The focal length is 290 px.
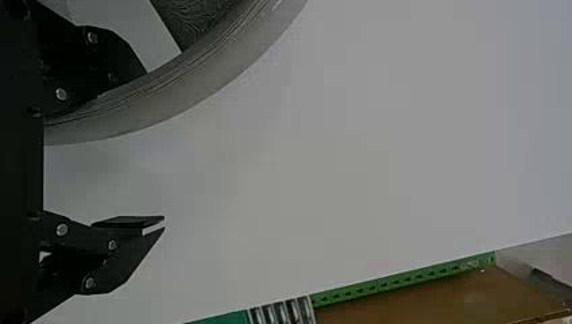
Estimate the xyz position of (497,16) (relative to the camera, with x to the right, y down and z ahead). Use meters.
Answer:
(0.159, -0.112, 0.219)

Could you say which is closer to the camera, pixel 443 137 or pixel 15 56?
pixel 15 56

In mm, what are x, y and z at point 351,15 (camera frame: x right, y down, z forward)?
(47, -111, 215)

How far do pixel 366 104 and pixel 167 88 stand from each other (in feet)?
0.536

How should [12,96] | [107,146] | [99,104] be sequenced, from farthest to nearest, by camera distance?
[107,146], [99,104], [12,96]

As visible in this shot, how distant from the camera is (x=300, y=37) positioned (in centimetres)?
21.7

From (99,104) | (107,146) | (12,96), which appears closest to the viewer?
(12,96)

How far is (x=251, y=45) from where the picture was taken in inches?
4.26

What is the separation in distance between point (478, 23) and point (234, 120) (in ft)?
0.658

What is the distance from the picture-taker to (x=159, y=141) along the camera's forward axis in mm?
225

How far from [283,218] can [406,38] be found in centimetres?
16.9

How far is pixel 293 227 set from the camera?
0.795 feet

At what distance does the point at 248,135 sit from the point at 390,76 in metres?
0.119

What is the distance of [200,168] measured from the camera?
230mm

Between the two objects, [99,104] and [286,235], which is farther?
[286,235]

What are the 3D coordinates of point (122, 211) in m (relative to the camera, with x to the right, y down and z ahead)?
(-0.133, 0.037, 0.232)

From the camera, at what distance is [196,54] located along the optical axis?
0.338 ft

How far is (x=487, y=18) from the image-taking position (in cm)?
21.9

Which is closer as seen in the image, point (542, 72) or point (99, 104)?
point (99, 104)

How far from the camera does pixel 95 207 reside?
23.0cm

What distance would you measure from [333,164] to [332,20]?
4.25 inches

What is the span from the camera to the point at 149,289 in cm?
24.4
